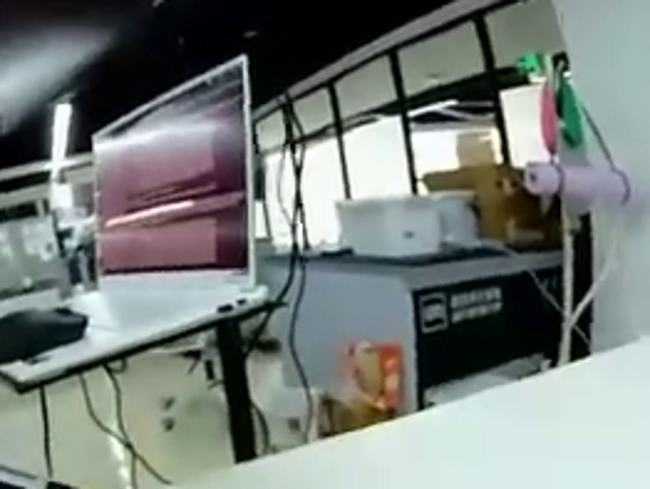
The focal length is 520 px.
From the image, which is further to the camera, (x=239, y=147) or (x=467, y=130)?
(x=467, y=130)

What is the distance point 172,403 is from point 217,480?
2706 millimetres

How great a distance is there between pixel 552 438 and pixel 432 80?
408.9 cm

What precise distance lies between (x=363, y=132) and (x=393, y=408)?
346.8 centimetres

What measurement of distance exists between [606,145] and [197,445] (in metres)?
2.484

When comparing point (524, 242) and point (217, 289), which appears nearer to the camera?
point (217, 289)

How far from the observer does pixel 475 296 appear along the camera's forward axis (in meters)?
2.181

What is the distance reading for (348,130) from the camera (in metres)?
5.244

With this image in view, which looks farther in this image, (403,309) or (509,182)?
(509,182)

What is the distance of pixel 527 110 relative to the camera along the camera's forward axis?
11.100 feet

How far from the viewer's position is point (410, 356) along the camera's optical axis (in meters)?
2.038

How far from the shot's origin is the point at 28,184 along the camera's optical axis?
19.230 feet

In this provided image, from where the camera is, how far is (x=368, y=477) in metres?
0.394

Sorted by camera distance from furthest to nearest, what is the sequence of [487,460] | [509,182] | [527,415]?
[509,182] > [527,415] > [487,460]

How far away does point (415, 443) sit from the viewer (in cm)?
45.6

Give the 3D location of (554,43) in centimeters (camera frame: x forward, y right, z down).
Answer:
(312.5, 157.3, -143.5)

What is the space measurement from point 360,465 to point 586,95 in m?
2.496

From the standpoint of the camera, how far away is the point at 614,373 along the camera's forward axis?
625mm

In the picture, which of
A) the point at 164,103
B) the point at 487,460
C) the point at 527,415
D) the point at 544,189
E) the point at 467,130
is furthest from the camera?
the point at 467,130

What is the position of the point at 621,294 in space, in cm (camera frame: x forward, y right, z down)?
(228.7, 146.0, 11.9)

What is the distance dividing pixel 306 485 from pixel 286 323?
2478 millimetres

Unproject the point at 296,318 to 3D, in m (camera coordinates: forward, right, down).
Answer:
(2.758, -0.151, 0.394)

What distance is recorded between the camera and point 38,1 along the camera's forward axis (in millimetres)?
613
